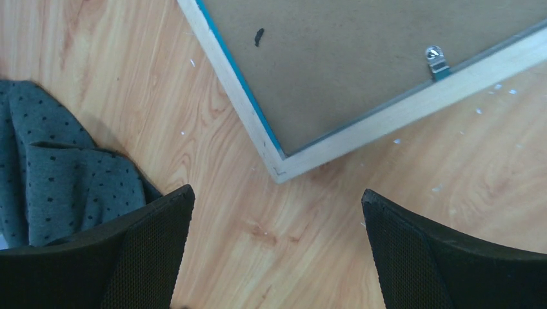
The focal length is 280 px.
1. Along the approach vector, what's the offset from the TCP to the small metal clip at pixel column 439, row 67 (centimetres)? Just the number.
5.9
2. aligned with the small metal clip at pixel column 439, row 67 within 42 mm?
no
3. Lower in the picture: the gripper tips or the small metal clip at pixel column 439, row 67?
the gripper tips
